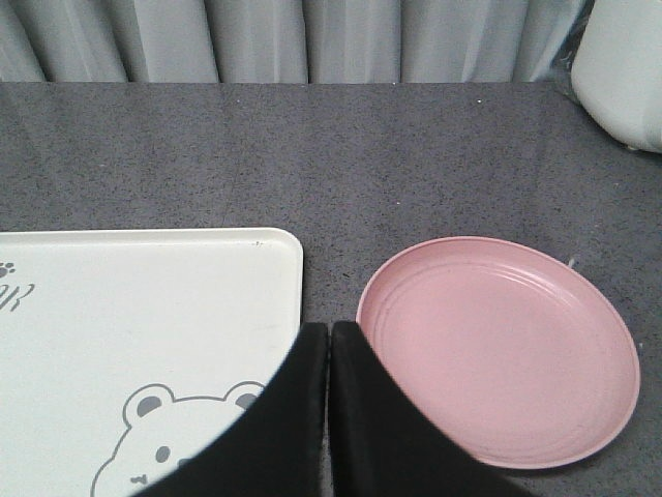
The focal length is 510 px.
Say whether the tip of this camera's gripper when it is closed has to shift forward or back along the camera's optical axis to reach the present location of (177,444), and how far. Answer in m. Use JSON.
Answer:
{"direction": "forward", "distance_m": 0.222}

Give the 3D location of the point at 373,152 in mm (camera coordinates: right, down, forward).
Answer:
(52, -92, 592)

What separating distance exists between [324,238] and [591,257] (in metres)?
0.242

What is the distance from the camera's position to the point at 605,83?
56.7 cm

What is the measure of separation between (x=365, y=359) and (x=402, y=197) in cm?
44.3

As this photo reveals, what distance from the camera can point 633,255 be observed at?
464mm

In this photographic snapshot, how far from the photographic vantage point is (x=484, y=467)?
0.066m

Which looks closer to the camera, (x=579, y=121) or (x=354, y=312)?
(x=354, y=312)

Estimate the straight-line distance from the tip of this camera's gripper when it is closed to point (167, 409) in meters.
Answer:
0.281

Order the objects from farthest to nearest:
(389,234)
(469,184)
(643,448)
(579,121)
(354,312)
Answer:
(579,121), (469,184), (389,234), (354,312), (643,448)

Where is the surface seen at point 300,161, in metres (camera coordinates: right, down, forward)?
(-0.033, -0.081, 0.582)

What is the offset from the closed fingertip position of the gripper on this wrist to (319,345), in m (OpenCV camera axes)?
(-0.002, -0.007, -0.018)

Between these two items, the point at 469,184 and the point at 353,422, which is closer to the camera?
the point at 353,422

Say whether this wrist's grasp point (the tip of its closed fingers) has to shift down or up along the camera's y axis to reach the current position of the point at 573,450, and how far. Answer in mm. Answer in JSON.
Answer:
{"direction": "down", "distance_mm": 105}

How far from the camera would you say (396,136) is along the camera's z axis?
61.7cm

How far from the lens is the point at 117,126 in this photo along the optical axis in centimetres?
64.3

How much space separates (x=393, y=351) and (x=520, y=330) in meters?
0.102

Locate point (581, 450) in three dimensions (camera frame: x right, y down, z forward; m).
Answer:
(0.155, 0.134, 0.316)

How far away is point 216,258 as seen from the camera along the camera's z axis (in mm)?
462

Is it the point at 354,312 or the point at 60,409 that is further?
the point at 354,312

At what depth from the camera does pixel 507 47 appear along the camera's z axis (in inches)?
26.85

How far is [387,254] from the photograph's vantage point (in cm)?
47.0

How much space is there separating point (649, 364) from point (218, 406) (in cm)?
31.7

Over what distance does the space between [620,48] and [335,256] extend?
14.67 inches

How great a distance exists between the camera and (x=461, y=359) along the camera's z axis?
38.2 centimetres

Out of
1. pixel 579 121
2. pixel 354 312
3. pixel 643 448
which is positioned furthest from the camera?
pixel 579 121

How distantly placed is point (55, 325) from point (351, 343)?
1.264 ft
